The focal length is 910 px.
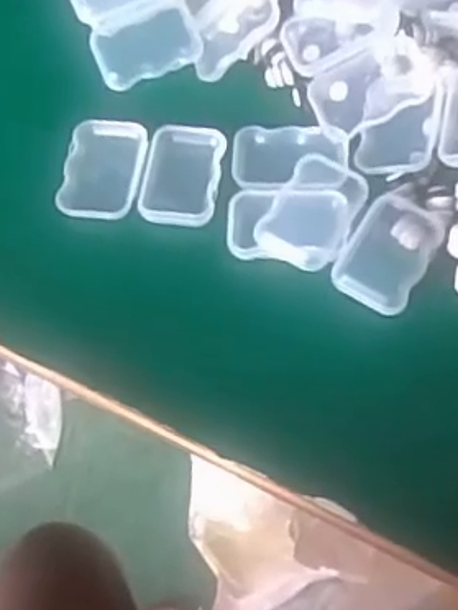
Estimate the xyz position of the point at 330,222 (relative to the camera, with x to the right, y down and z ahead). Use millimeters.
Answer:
(47, -38, 426)

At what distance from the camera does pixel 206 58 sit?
49.3cm

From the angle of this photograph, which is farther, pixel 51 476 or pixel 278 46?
pixel 51 476

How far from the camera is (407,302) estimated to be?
0.41 metres

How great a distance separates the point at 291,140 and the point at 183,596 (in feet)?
2.59

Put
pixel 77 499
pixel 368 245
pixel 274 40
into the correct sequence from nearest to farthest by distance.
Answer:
pixel 368 245
pixel 274 40
pixel 77 499

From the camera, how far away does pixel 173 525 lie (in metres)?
1.13

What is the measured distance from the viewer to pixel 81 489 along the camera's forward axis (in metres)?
1.15

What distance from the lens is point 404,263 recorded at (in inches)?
16.40

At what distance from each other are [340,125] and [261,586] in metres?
0.63

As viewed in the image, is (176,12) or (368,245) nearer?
(368,245)

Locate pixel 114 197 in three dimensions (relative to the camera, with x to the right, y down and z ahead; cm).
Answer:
(-5.6, -5.2, 44.7)

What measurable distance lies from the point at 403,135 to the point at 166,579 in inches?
31.80

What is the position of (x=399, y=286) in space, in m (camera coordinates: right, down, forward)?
(0.077, -0.008, 0.411)

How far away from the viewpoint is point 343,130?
456 millimetres

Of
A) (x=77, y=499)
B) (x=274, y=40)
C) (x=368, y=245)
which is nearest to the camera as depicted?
(x=368, y=245)

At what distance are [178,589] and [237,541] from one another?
0.20 m

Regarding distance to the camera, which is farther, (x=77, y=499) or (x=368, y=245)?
(x=77, y=499)

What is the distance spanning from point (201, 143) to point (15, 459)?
0.79 metres

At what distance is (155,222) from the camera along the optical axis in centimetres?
43.8

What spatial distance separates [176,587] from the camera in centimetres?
111.8

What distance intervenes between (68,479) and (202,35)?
2.534ft

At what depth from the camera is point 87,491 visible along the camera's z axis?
45.07 inches
